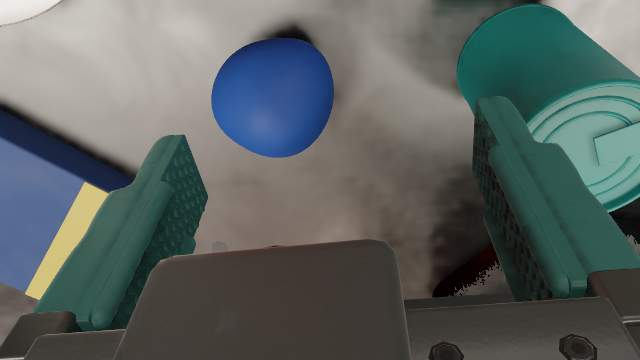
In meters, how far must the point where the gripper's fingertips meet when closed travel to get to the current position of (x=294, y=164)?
0.13

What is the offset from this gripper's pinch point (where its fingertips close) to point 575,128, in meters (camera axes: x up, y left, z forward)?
(0.009, -0.090, 0.010)

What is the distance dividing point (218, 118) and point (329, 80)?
0.183ft

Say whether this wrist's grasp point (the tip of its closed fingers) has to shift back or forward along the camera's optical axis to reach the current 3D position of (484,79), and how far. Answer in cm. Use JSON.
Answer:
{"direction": "forward", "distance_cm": 4.7}

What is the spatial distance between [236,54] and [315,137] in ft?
0.18

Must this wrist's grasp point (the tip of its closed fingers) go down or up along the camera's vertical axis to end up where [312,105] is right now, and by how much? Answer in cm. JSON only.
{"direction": "up", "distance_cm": 2.4}

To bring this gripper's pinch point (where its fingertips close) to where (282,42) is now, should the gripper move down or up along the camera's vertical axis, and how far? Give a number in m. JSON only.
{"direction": "up", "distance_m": 0.053}

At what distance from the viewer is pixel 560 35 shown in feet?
0.62

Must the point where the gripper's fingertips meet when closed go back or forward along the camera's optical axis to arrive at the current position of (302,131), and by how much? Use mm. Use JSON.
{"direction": "forward", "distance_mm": 53}

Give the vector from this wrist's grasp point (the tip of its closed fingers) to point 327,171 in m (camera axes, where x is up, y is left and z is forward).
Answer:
(-0.004, -0.001, 0.131)

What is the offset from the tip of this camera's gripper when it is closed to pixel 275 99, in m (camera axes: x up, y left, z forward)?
(0.025, 0.023, 0.043)

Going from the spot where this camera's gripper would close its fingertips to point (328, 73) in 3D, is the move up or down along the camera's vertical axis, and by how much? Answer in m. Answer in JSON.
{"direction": "up", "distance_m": 0.040}

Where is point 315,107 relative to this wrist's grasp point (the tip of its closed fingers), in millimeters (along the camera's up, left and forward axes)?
(23, 6, 51)

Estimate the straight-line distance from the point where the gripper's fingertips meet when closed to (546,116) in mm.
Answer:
79

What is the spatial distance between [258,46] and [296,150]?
52 millimetres

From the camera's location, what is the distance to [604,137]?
0.17 metres

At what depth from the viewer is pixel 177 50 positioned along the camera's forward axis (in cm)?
24.5

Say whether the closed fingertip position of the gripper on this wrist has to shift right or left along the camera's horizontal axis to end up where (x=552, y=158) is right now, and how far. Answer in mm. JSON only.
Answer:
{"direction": "right", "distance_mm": 53}

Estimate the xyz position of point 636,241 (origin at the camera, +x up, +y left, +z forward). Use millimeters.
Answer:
(-37, -192, 279)

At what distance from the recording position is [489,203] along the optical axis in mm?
137
